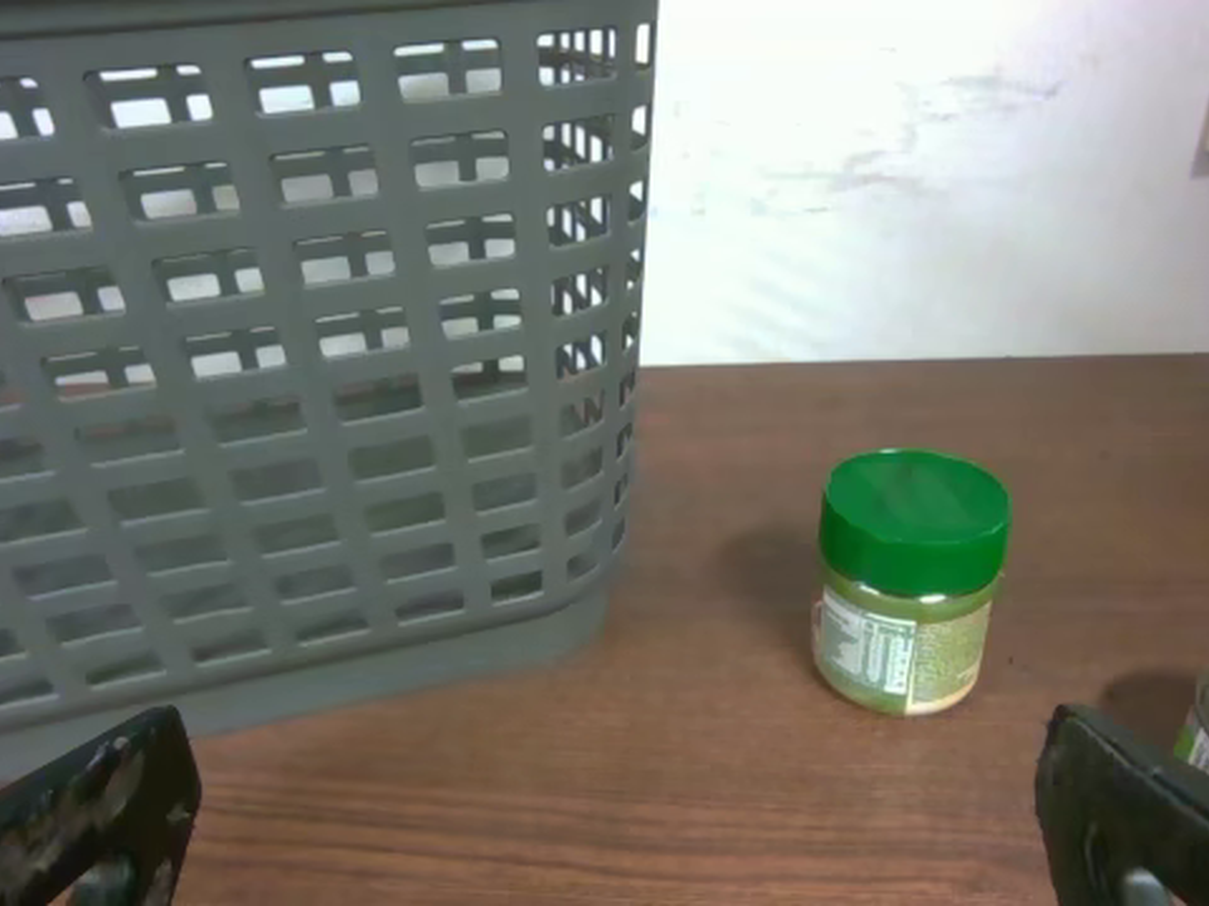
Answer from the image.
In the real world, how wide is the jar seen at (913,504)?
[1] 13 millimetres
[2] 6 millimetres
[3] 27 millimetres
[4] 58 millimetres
4
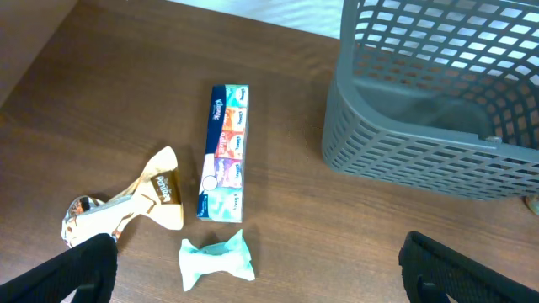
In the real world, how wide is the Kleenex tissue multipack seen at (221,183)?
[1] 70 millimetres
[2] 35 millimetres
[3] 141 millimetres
1
